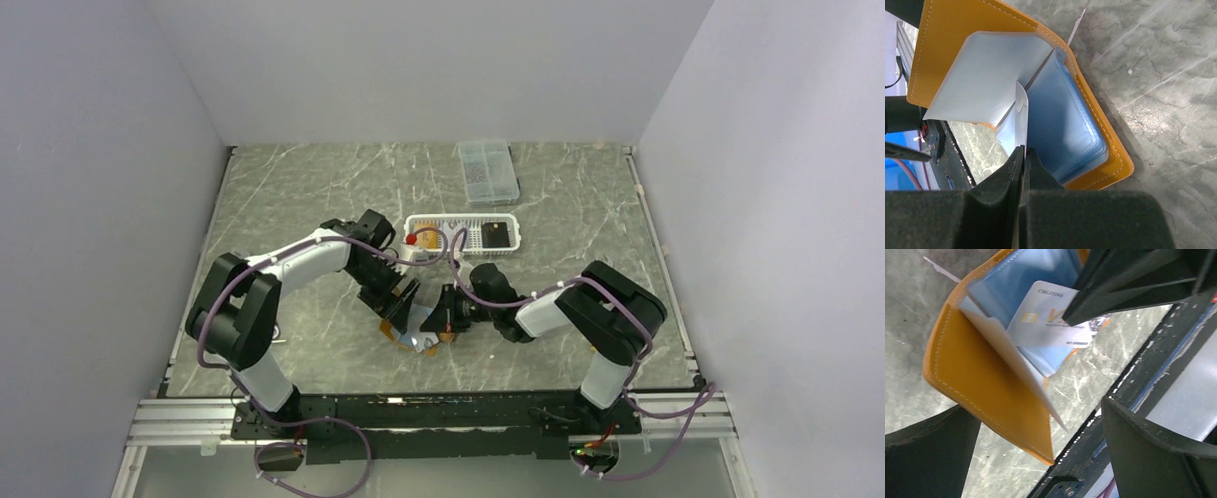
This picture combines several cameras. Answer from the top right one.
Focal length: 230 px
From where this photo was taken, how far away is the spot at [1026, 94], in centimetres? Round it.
15 cm
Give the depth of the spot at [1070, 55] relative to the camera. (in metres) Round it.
0.13 m
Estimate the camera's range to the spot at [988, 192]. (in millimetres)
74 mm
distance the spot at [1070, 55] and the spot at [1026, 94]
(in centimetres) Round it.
4 cm
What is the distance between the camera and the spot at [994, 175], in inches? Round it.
4 in
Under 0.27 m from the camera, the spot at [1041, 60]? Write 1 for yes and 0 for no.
1
